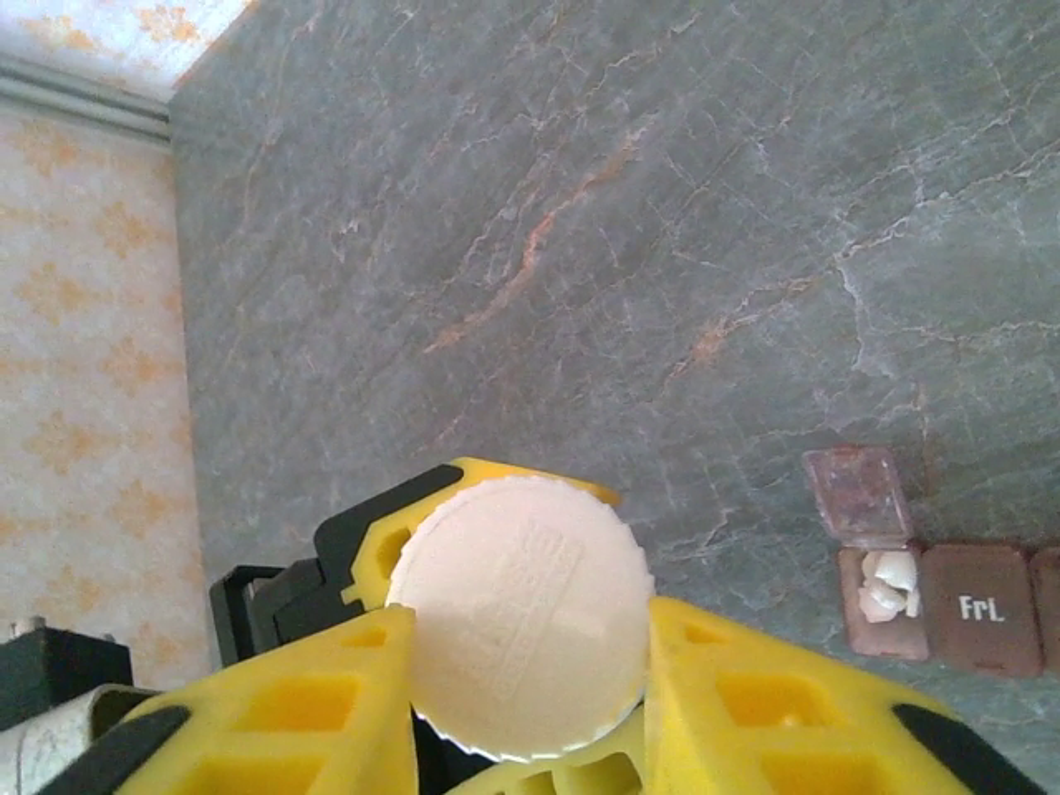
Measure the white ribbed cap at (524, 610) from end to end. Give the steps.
Physical size ≈ 4.0 cm
Endpoints: (490, 481), (563, 754)
Apparent size = √((563 − 490)² + (754 − 481)²) = 283 px
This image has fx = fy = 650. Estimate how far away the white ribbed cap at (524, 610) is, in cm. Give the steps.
Distance from the camera = focal length × physical size ÷ apparent size = 650 × 4.0 ÷ 283 = 9.2 cm
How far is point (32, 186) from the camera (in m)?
0.603
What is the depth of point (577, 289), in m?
0.326
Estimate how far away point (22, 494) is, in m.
0.569
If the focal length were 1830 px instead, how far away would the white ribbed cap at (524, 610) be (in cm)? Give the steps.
Distance from the camera = focal length × physical size ÷ apparent size = 1830 × 4.0 ÷ 283 = 25.9 cm
